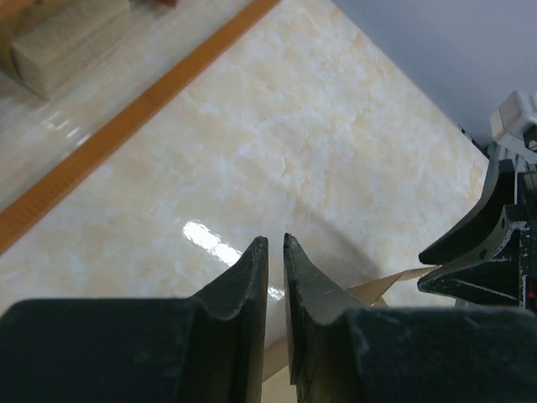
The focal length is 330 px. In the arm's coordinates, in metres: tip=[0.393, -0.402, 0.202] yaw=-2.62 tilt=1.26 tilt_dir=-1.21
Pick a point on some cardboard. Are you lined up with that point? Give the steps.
Cardboard: pixel (370, 291)
Going straight down, the gripper lands at: (194, 283)
Gap right in the picture ≈ 0.158 m
Gap up in the picture ≈ -0.006 m
Picture right, in the arm's axes = (cos(yaw), sin(yaw)) = (cos(-2.62), sin(-2.62)) = (-0.867, -0.498)
Picture up, in the arm's axes = (-sin(yaw), cos(yaw)) = (0.498, -0.867)
Move = gap right * picture right + gap up * picture up = 0.158 * (-0.867, -0.498) + (-0.006) * (0.498, -0.867) = (-0.140, -0.073) m
Goal = tip + move = (0.393, -0.402) + (-0.140, -0.073) = (0.253, -0.475) m
Distance to move = sqrt((-0.140)^2 + (-0.073)^2) = 0.158 m
Lined up (within 0.02 m)? 0.158 >= 0.02, so no
